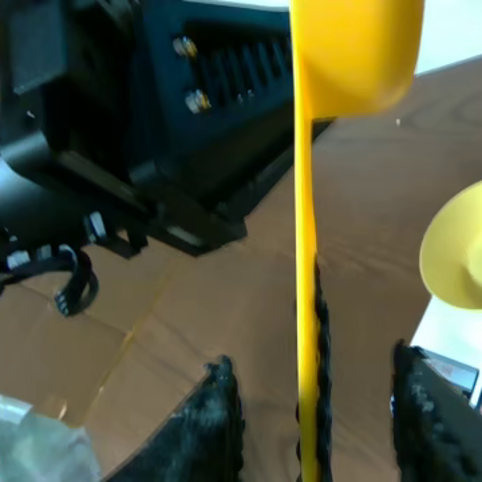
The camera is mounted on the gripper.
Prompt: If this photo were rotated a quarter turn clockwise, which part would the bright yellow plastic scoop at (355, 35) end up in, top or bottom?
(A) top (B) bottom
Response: B

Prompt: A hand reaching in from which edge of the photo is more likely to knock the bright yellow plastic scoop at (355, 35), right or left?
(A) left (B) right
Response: B

